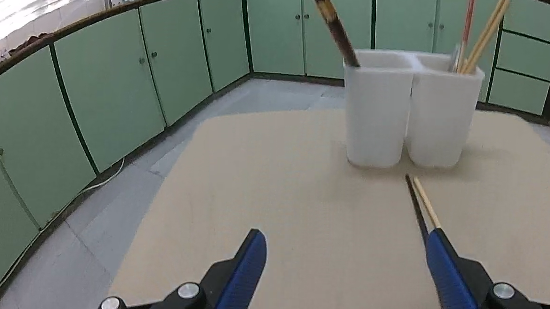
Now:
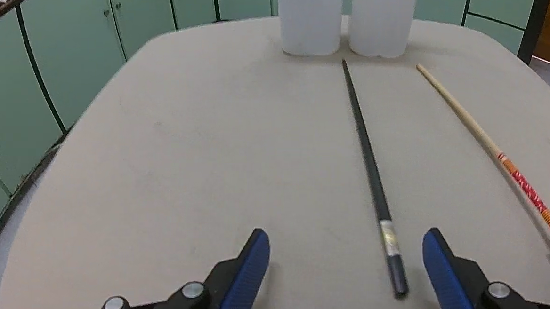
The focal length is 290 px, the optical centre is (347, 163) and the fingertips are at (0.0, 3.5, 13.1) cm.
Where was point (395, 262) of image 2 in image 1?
out of view
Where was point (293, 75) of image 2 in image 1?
[360, 190]
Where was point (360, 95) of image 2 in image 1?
[428, 217]
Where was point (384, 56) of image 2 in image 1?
[441, 166]
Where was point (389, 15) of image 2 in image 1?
[448, 130]
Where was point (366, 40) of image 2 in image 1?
[426, 152]
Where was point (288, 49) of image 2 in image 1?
[354, 160]
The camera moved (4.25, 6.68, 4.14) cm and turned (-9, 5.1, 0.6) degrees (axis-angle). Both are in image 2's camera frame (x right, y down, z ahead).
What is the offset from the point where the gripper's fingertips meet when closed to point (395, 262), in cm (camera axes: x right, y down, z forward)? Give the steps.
Match in image 1: out of view, so can't triangulate
Depth by eye ~ 13.0 cm
Right of the camera ~ 2.3 cm
Down from the camera ~ 4.7 cm
Offset = (right, down, depth) - fingertips = (2.3, 4.7, 13.0) - (0.0, 3.5, 13.1) = (2.3, 1.2, -0.1) cm
Is that point where the fingertips would close? maybe
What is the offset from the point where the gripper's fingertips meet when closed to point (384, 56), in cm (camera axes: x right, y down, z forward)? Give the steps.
Match in image 1: (441, 166)
Lens distortion: too large to triangulate
Depth by eye ~ 30.2 cm
Right of the camera ~ 4.1 cm
Down from the camera ~ -11.8 cm
Offset = (right, down, depth) - fingertips = (4.1, -11.8, 30.2) - (0.0, 3.5, 13.1) = (4.1, -15.3, 17.1) cm
Is that point where the fingertips would close? no
